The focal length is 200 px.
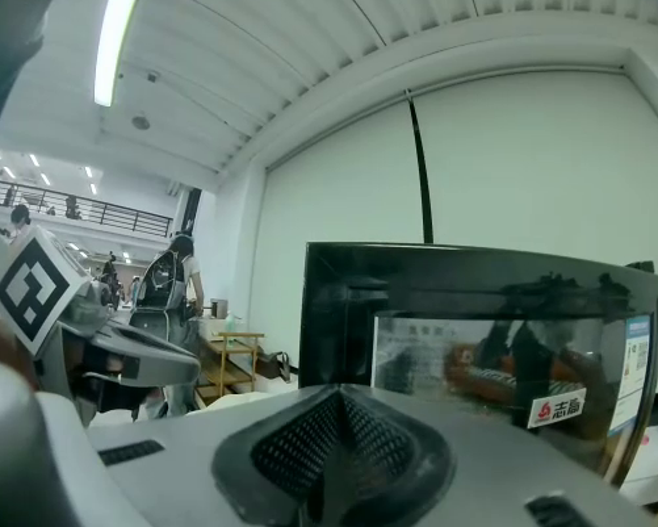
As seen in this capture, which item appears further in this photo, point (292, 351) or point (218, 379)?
point (292, 351)

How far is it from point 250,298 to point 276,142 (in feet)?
5.187

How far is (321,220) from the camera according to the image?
1.483m

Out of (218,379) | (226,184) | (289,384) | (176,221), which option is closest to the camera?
(218,379)

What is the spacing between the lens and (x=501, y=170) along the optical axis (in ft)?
2.526

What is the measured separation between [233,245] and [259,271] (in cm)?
41.1

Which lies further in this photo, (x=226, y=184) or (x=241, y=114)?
(x=226, y=184)

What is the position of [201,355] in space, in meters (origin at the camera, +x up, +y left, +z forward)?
(-0.784, 1.139, 1.492)

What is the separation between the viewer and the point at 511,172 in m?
0.732

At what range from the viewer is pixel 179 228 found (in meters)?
5.089

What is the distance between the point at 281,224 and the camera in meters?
1.801

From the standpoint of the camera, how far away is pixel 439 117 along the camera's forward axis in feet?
3.382

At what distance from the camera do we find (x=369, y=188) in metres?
1.257

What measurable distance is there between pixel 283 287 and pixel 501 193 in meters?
1.606

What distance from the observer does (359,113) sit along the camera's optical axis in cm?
141.4

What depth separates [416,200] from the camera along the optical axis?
3.422ft

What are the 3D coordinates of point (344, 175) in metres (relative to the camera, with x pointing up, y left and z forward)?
(0.652, -0.110, 1.413)

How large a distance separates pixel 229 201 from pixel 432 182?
220.4 cm

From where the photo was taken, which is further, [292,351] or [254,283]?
[254,283]

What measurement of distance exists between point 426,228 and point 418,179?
30.8 centimetres

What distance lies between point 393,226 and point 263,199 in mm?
1556

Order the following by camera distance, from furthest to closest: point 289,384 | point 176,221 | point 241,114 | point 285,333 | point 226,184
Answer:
point 176,221
point 226,184
point 241,114
point 285,333
point 289,384

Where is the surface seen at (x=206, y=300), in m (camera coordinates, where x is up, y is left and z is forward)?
(-0.436, 1.541, 2.279)
